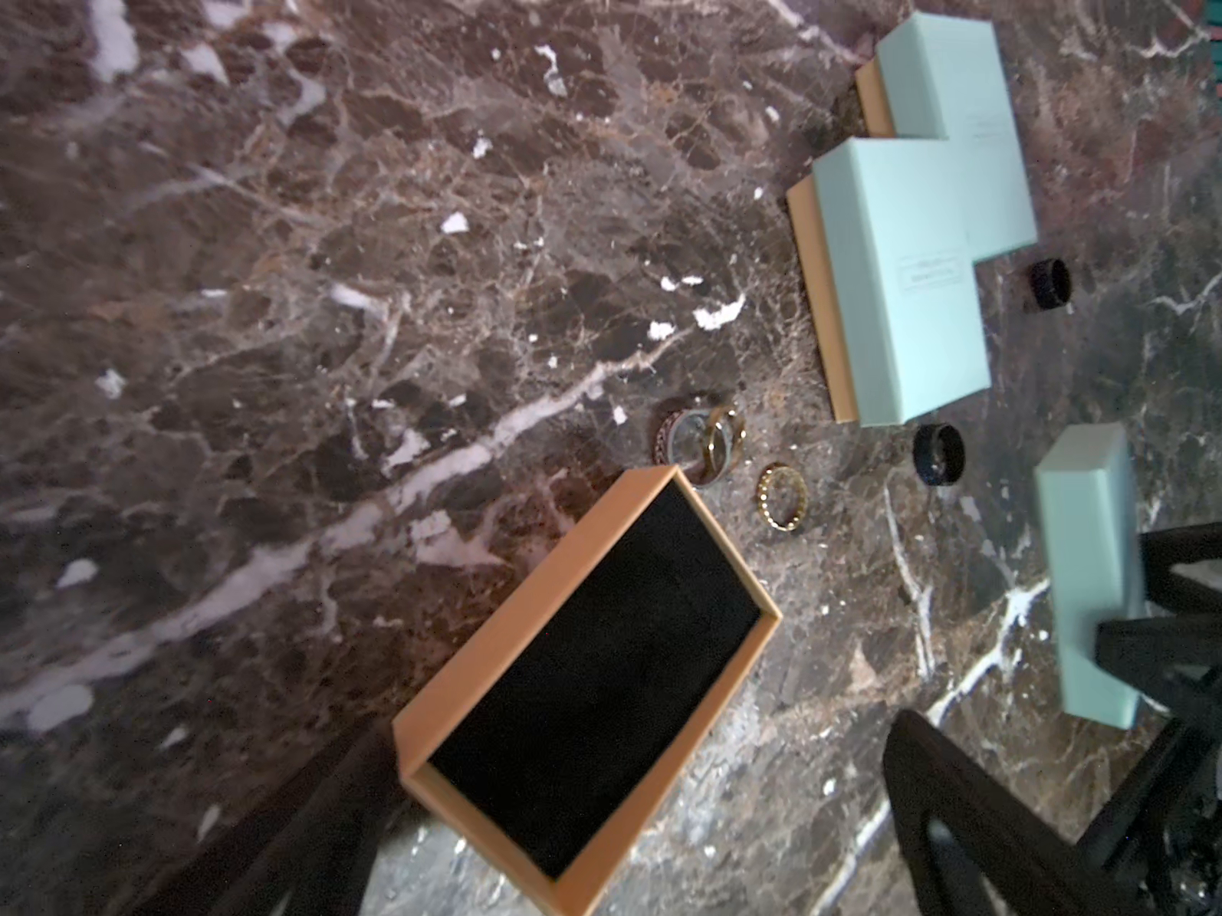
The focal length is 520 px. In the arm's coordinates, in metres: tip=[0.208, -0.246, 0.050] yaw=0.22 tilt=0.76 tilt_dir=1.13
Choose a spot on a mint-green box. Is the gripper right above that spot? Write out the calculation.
Mint-green box: pixel (941, 68)
Going straight down, the gripper lands at: (598, 710)
Error right in the picture ≈ 0.124 m
Error up in the picture ≈ 0.178 m
Picture right, in the arm's axes = (cos(yaw), sin(yaw)) = (cos(0.22), sin(0.22)) = (0.976, 0.218)
Picture up, in the arm's axes = (-sin(yaw), cos(yaw)) = (-0.218, 0.976)
Move = error right * picture right + error up * picture up = 0.124 * (0.976, 0.218) + 0.178 * (-0.218, 0.976) = (0.082, 0.201) m
New position = tip + move = (0.208, -0.246) + (0.082, 0.201) = (0.290, -0.045) m
Length of the move = sqrt(0.082^2 + 0.201^2) = 0.217 m
Lined up (within 0.02 m)? 0.217 >= 0.02, so no
